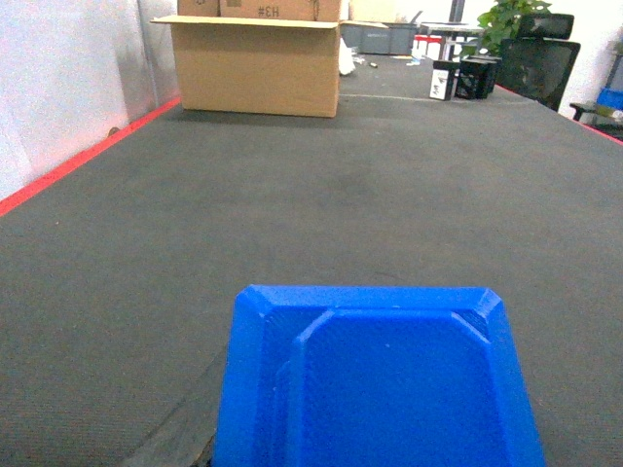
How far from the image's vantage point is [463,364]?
63mm

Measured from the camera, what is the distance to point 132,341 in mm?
381

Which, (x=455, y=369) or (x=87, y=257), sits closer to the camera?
(x=455, y=369)

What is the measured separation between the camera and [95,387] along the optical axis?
33.6 cm

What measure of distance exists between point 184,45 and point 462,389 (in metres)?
1.226

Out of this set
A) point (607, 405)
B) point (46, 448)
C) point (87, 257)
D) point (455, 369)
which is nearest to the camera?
point (455, 369)

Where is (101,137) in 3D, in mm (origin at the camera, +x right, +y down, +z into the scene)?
(-507, -249, 913)

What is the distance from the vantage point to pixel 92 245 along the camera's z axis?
526mm

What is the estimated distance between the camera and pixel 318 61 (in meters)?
1.072

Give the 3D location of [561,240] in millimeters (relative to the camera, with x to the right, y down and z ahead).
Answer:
(359, -5, 581)

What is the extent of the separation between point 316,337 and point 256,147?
88.5 centimetres

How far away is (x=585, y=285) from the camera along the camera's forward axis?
1.592ft

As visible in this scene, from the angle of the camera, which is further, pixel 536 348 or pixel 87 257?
pixel 87 257

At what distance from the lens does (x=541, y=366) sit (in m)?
0.371

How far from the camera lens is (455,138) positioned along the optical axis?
1.033 meters

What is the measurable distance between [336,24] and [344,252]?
623 mm

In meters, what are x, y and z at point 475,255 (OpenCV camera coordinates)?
(0.214, 0.016, 0.538)

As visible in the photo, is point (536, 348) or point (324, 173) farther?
point (324, 173)

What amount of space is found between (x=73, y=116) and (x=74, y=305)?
1.858 ft

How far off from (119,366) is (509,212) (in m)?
0.610

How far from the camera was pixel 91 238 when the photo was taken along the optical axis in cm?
54.1

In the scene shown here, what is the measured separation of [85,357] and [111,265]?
0.508ft

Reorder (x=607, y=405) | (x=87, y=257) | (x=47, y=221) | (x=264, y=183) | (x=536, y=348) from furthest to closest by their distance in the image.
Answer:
1. (x=264, y=183)
2. (x=47, y=221)
3. (x=87, y=257)
4. (x=536, y=348)
5. (x=607, y=405)
